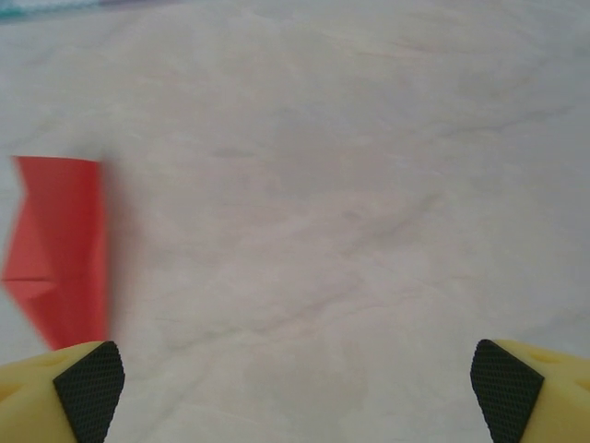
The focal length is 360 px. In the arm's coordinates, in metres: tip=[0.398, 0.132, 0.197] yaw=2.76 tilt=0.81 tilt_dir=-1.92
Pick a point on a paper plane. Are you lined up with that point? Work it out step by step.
Paper plane: at (53, 274)
Where the gripper would land if lowered vertically: (306, 356)
Gap right in the picture ≈ -0.184 m
Gap up in the picture ≈ 0.058 m
Picture right, in the arm's axes = (cos(yaw), sin(yaw)) = (cos(2.76), sin(2.76)) = (-0.928, 0.372)
Picture up, in the arm's axes = (-sin(yaw), cos(yaw)) = (-0.372, -0.928)
Move = gap right × picture right + gap up × picture up = -0.184 × (-0.928, 0.372) + 0.058 × (-0.372, -0.928) = (0.149, -0.122) m
Goal = tip + move = (0.398, 0.132) + (0.149, -0.122) = (0.547, 0.010) m
Length of the move = √(0.149² + (-0.122)²) = 0.193 m
Lined up (within 0.02 m)? 0.193 ≥ 0.02, so no
